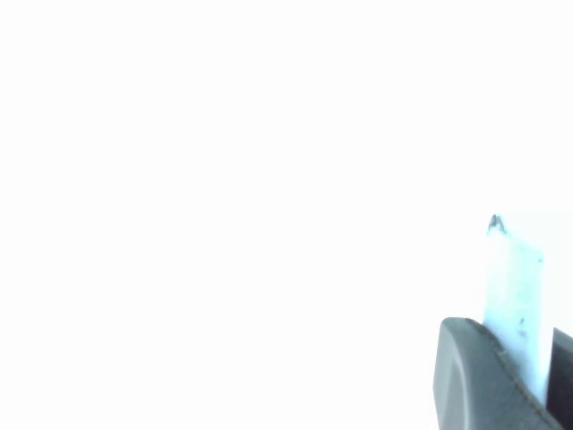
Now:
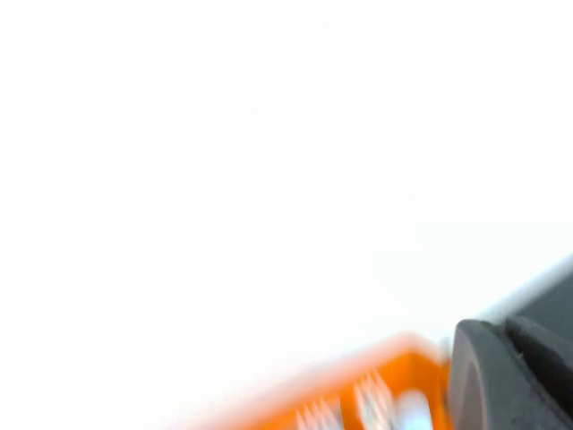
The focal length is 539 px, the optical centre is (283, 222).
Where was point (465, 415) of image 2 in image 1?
on the gripper
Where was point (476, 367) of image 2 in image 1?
on the gripper
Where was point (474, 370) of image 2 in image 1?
on the gripper
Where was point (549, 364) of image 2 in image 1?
on the gripper
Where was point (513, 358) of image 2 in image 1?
on the gripper
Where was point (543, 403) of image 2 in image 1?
on the gripper
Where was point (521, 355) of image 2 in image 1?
on the gripper
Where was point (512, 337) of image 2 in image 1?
on the gripper
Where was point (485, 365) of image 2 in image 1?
on the gripper
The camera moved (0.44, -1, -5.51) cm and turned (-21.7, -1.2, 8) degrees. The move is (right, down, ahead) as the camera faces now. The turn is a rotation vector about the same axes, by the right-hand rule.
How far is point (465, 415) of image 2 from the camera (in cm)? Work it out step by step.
In image 1: it moves with the camera, so can't triangulate
Depth by eye ≈ 10.1 cm
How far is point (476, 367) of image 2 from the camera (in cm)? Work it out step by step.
In image 1: it moves with the camera, so can't triangulate
Depth by eye ≈ 9.1 cm
